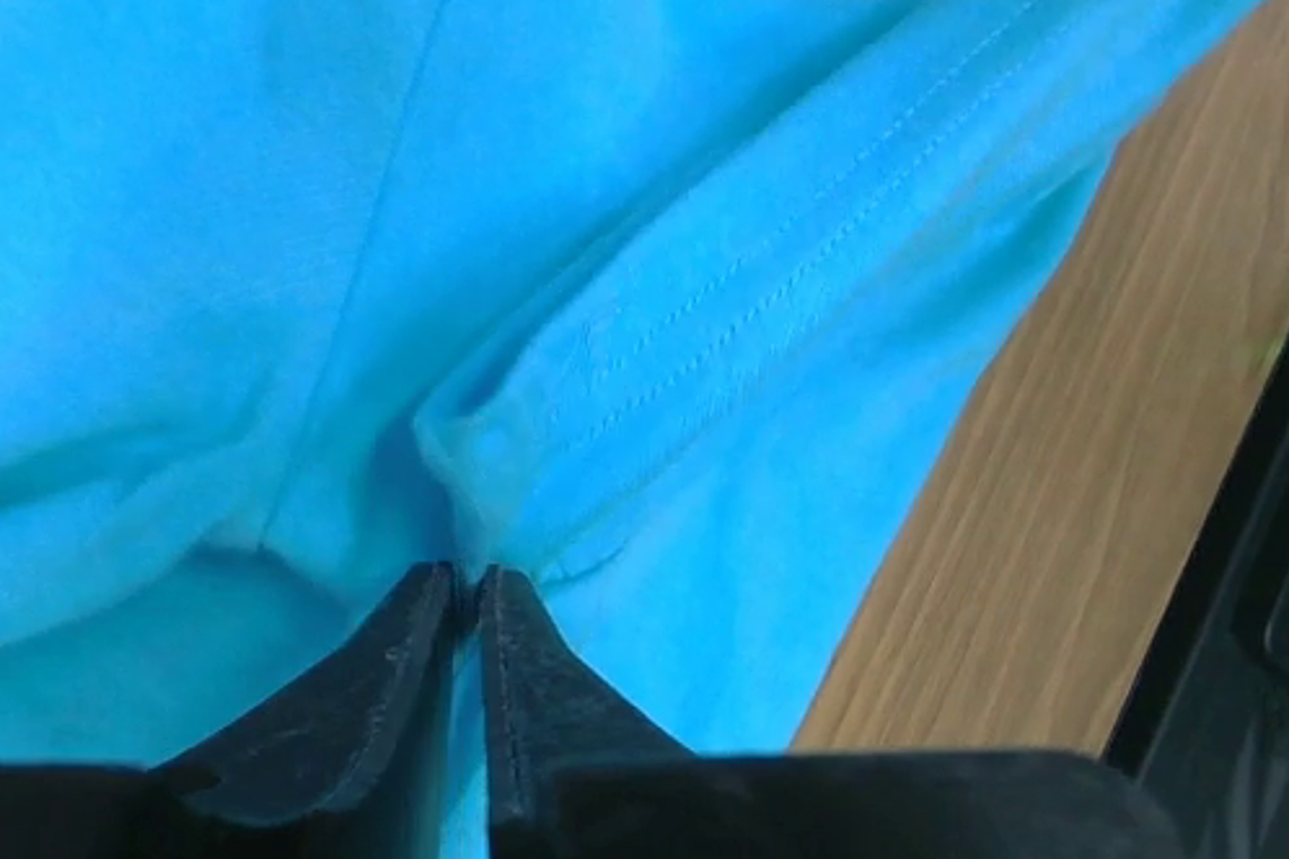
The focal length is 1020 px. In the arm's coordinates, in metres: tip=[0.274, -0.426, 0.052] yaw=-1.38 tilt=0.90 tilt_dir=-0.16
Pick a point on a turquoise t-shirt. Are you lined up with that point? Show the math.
Turquoise t-shirt: at (203, 231)
Going straight down, the gripper lands at: (432, 567)
Gap right in the picture ≈ -0.034 m
Gap up in the picture ≈ 0.051 m
Picture right, in the arm's axes = (cos(yaw), sin(yaw)) = (cos(-1.38), sin(-1.38)) = (0.190, -0.982)
Picture up, in the arm's axes = (-sin(yaw), cos(yaw)) = (0.982, 0.190)
Move = gap right × picture right + gap up × picture up = -0.034 × (0.190, -0.982) + 0.051 × (0.982, 0.190) = (0.044, 0.043) m
Target = tip + move = (0.274, -0.426) + (0.044, 0.043) = (0.318, -0.383) m
Distance to move = √(0.044² + 0.043²) = 0.062 m
Lined up (within 0.02 m)? 0.062 ≥ 0.02, so no
